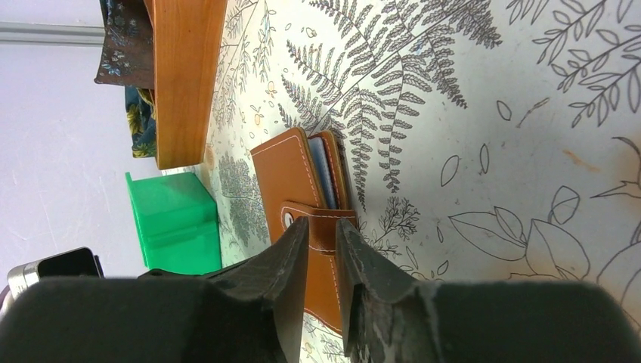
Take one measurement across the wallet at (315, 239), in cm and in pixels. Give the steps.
Actual size ≈ 10.4 cm
Opposite edges: (291, 128), (336, 332)
Size in pixels = √((336 − 291)² + (332 − 128)²) = 209 px
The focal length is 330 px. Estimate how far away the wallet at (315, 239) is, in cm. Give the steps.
Distance from the camera = focal length × actual size / size in pixels = 330 × 10.4 / 209 = 16.4 cm
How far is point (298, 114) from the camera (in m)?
0.186
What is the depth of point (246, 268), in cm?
8.7
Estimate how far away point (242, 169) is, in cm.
27.9
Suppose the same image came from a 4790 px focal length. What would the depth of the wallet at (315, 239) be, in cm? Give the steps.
Distance from the camera = focal length × actual size / size in pixels = 4790 × 10.4 / 209 = 238.4 cm
